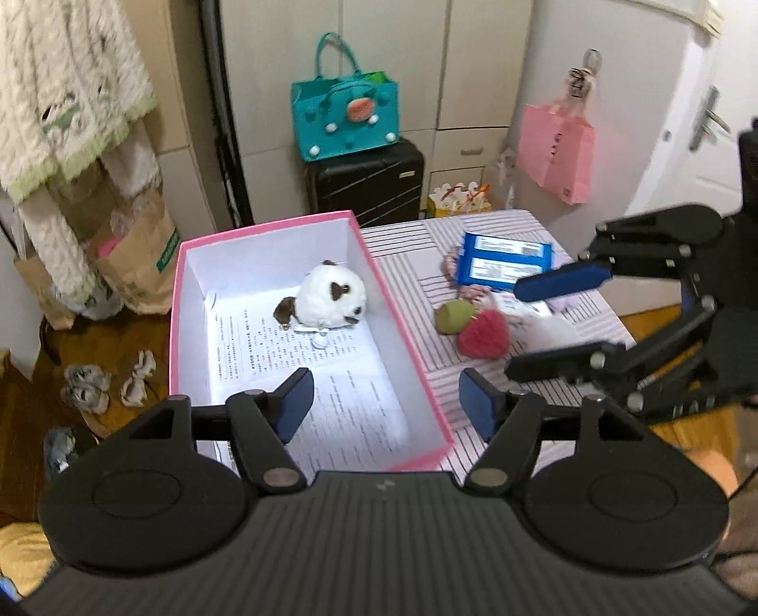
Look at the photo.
Estimate the plush toy at pixel (x=330, y=298)'s real width, not how big it looks in the image. Tell me briefly.
Answer:
81 mm or so.
Tell me the distance from the camera to the teal bag. Tell me briefly.
Answer:
Approximately 865 mm.
Tell me the distance from the camera to the plush toy at pixel (x=330, y=298). Tell me briefly.
Answer:
Roughly 369 mm.
